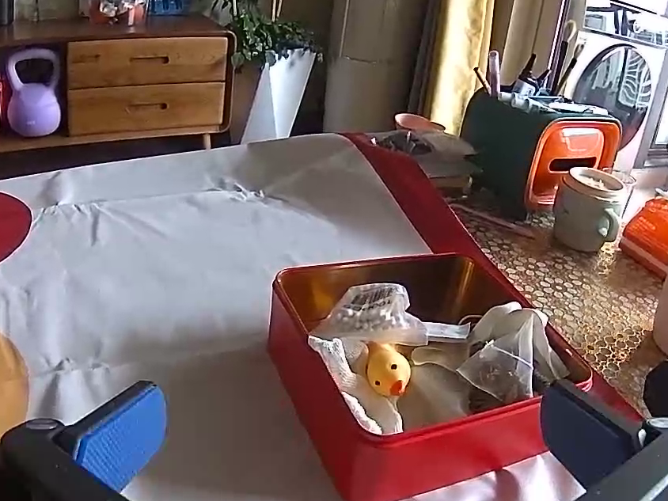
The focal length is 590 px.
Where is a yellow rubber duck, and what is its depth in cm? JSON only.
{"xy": [389, 369], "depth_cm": 35.0}
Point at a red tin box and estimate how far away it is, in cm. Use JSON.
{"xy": [370, 469], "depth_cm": 31.1}
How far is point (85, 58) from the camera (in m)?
1.504
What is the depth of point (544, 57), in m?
1.752
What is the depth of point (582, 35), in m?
1.837
